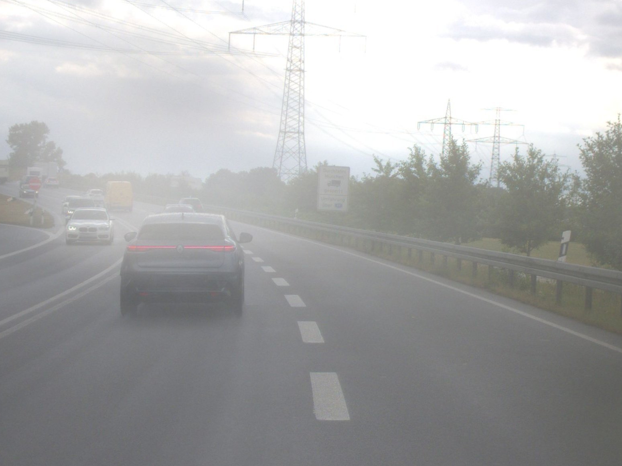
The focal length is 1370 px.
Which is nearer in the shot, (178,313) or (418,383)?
(418,383)

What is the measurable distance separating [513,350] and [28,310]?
8550 millimetres

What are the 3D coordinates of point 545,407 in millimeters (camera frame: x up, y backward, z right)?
(-1401, -11111, 1896)

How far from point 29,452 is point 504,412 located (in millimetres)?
3691

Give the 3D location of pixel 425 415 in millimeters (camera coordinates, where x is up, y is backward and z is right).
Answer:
(-1389, -10515, 877)

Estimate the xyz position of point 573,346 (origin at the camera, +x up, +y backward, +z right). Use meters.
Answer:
(-1.31, -15.90, 3.03)

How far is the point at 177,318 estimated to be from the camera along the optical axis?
1853 cm

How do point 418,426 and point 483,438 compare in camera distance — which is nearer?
point 483,438

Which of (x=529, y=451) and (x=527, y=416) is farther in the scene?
(x=527, y=416)

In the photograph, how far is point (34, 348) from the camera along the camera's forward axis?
1509 centimetres

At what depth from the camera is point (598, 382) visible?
1245 cm

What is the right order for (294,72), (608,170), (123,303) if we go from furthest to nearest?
(294,72), (608,170), (123,303)

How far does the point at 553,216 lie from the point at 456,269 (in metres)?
16.5

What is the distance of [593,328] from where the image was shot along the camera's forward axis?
723 inches

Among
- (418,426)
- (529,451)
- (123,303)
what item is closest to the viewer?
(529,451)

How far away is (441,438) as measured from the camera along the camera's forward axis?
9425 millimetres

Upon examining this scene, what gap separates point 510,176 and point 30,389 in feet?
126

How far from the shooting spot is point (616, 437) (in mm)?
9583

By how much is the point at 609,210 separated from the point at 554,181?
10.9 meters

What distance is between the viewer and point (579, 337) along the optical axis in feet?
55.7

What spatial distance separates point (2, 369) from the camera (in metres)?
13.4

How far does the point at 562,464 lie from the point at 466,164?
50584 millimetres

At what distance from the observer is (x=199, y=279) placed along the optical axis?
18.4 metres
